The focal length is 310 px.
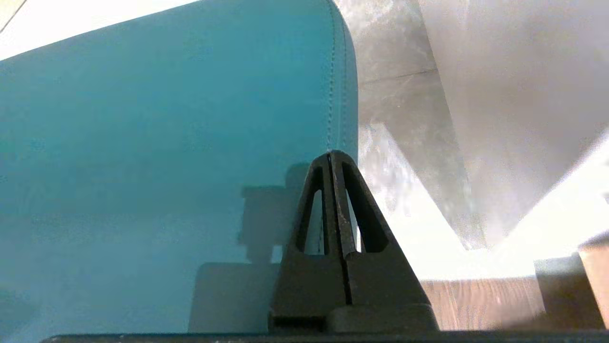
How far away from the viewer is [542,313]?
572 mm

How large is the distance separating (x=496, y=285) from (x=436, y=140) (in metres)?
0.37

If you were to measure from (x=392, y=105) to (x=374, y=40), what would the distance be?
0.829ft

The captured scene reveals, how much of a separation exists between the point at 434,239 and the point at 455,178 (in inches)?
6.44

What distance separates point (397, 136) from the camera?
2.789 feet

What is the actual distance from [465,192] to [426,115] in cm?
25.1

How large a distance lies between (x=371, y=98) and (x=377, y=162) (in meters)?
0.23

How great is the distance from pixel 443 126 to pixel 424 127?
0.158 ft

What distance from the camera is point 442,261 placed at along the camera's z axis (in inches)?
25.82

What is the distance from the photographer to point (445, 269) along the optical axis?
64.7 centimetres

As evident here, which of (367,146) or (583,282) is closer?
(583,282)

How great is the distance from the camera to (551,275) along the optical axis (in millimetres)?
590

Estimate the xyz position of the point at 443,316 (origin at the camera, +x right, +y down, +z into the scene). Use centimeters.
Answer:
(27.5, 28.7, 60.7)

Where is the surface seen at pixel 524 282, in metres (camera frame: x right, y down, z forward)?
(0.427, 0.214, 0.593)

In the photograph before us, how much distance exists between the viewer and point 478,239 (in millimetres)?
663

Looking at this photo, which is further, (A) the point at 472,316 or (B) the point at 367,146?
(B) the point at 367,146

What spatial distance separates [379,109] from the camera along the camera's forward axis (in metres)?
0.92

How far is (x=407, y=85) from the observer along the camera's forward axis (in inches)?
36.63

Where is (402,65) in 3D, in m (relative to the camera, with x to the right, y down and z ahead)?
(0.303, -0.337, 0.962)

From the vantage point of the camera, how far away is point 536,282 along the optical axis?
0.59 m
